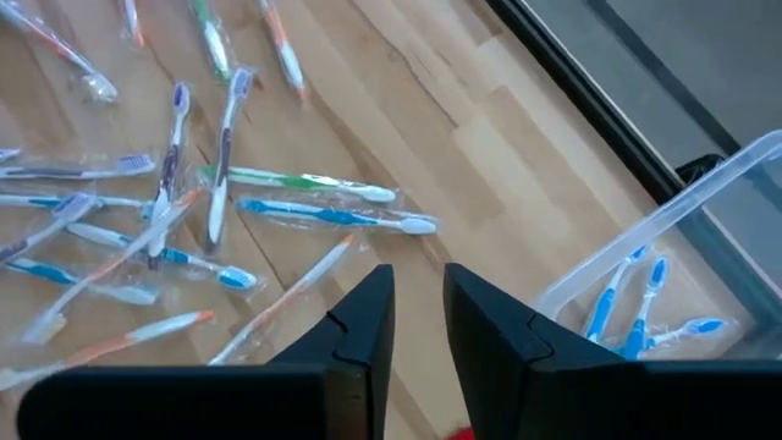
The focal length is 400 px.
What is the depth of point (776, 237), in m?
0.390
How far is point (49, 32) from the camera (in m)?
0.393
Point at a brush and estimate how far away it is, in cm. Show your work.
Location: (284, 209)
Edges: (236, 203), (435, 229)
Span in the image = √((435 − 236)² + (229 − 203)²) = 201 px
Actual span ≈ 18.5 cm
Distance = focal length × actual span / span in the image = 400 × 18.5 / 201 = 36.8 cm
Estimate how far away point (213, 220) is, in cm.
35.5
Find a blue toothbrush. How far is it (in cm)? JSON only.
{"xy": [637, 336], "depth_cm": 35.5}
